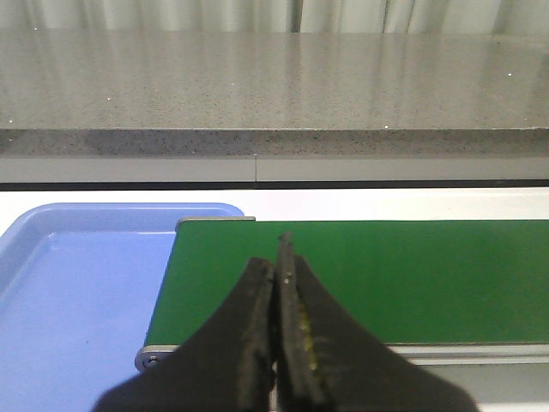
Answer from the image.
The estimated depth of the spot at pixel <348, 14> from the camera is 1066 millimetres.
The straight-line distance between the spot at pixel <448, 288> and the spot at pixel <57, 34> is 1017 millimetres.
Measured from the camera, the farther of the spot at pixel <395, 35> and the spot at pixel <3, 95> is the spot at pixel <395, 35>.
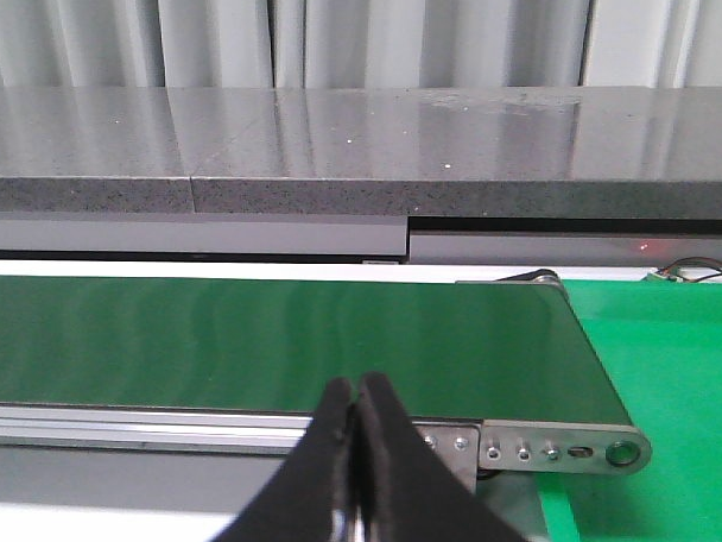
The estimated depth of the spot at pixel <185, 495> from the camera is 342 millimetres.
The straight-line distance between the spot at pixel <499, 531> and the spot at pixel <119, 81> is 1291 millimetres.
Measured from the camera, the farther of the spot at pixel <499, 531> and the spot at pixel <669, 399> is the spot at pixel <669, 399>.
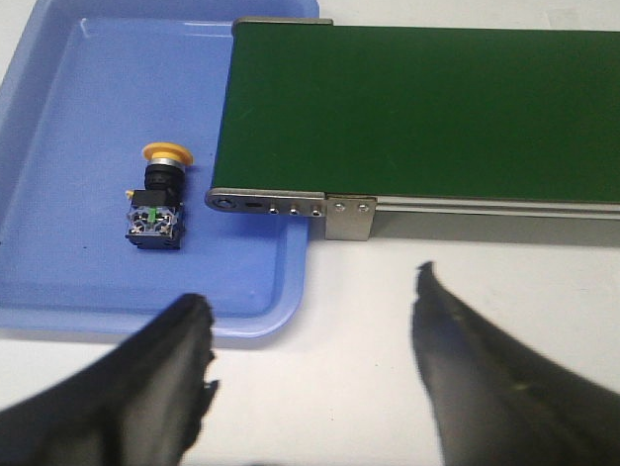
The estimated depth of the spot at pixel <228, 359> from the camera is 343 millimetres.
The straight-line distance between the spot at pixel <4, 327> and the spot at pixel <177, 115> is 210 millimetres.
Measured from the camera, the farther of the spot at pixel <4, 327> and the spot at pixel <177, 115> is the spot at pixel <177, 115>.
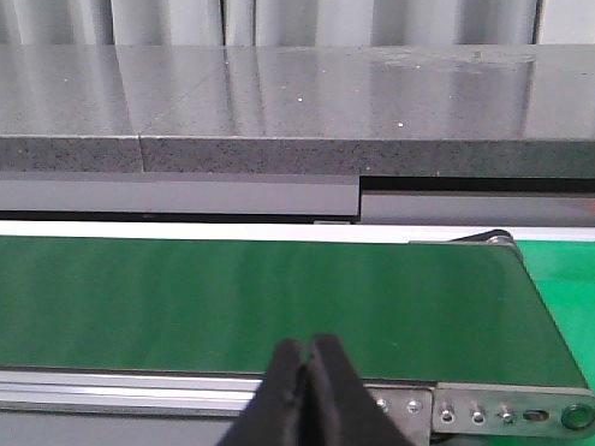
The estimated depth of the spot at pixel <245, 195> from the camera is 615 millimetres.
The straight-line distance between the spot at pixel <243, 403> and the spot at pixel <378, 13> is 952 millimetres.
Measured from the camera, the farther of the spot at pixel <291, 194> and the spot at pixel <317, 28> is the spot at pixel <317, 28>.
